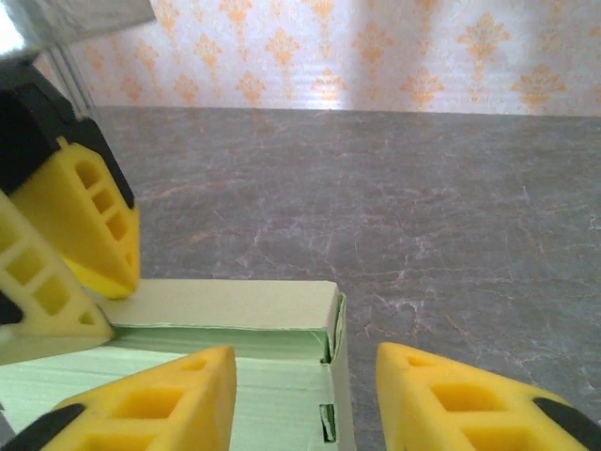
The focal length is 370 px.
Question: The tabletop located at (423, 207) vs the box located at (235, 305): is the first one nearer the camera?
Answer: No.

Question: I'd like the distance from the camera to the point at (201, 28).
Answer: 0.606 m.

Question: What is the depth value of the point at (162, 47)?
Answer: 0.657 m.

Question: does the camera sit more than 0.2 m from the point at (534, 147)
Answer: Yes.

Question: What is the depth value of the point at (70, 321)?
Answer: 0.114 m.

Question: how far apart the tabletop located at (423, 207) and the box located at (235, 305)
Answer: 0.262 m.

